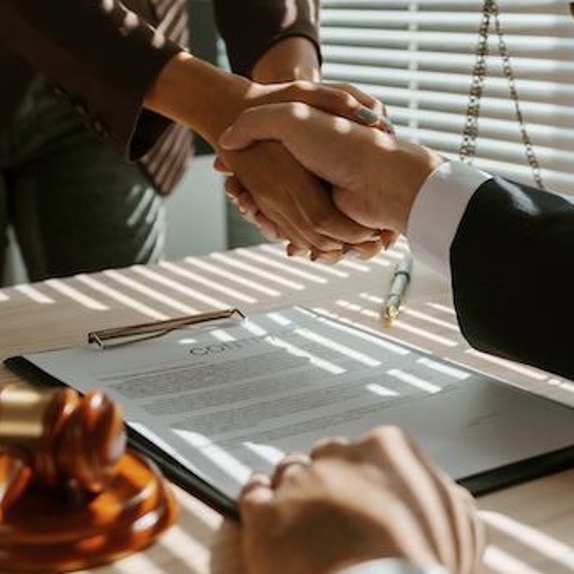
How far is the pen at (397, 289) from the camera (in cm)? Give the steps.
Edges: (409, 253), (386, 325)
Actual size parallel to the image plane ≈ 6.9 cm
Size in pixels = sqrt((409 - 386)^2 + (325 - 253)^2) = 76 px
Focal length ≈ 1140 px
Distance = focal length * actual size / size in pixels = 1140 * 6.9 / 76 = 103.5 cm
